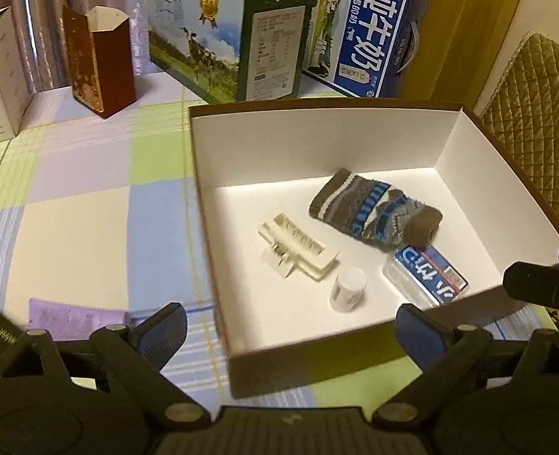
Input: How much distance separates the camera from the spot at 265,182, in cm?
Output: 44.0 centimetres
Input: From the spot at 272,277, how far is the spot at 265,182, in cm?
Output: 13.0 centimetres
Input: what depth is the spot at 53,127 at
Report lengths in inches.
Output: 18.7 inches
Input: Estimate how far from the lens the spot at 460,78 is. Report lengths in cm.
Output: 82.4 centimetres
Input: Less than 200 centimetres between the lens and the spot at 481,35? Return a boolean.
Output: True
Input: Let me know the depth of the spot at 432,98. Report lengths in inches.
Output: 33.4 inches
